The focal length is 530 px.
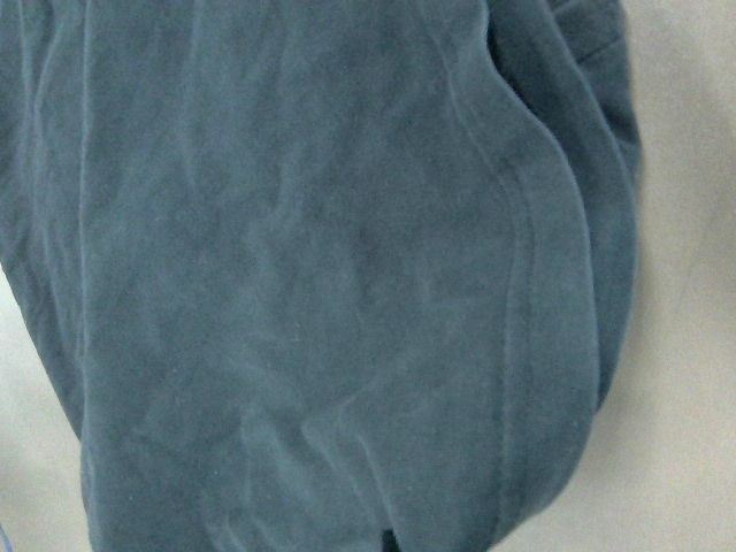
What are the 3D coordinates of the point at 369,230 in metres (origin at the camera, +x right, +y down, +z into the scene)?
(0.000, -0.016, 0.194)

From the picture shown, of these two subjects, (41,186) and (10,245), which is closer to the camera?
(41,186)

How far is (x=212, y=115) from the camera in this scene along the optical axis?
0.22 meters

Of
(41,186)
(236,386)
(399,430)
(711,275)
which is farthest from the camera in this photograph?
(41,186)

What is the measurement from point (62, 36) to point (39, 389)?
0.22 m

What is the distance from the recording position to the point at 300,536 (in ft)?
0.78

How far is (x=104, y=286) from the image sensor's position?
0.859ft

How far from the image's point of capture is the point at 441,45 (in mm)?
167

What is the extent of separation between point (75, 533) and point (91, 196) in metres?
0.24

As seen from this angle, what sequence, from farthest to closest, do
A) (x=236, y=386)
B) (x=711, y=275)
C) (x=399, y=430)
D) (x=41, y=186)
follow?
(x=41, y=186)
(x=236, y=386)
(x=399, y=430)
(x=711, y=275)

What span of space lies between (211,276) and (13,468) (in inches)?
10.87

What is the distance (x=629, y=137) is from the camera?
146 millimetres

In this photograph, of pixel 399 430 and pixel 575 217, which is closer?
pixel 575 217

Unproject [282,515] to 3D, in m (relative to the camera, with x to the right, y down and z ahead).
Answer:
(-0.040, 0.110, 0.242)

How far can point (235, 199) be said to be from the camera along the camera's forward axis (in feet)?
0.74

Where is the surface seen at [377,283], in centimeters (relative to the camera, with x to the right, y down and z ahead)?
(0.3, 0.3, 19.7)

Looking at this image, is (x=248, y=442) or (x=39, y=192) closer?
(x=248, y=442)

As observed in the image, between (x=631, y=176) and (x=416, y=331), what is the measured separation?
0.282 feet

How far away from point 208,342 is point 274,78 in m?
0.12

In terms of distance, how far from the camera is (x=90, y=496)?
283mm

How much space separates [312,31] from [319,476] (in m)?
0.18

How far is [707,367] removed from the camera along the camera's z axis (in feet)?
0.49

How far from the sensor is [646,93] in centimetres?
14.5
